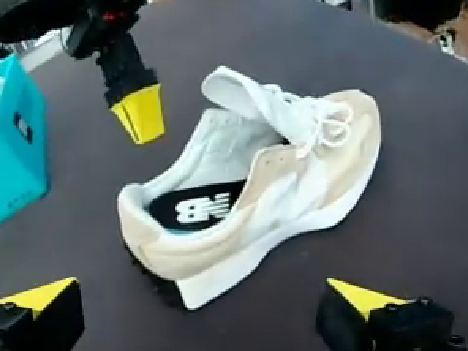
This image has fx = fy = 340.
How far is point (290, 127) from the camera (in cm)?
24.5
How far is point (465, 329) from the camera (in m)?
0.18
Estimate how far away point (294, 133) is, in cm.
24.9
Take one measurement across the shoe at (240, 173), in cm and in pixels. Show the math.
Real size ≈ 14.1 cm
Edges: (191, 137), (315, 230)
Size in the image = √((315 - 191)² + (230 - 137)²) = 155 px
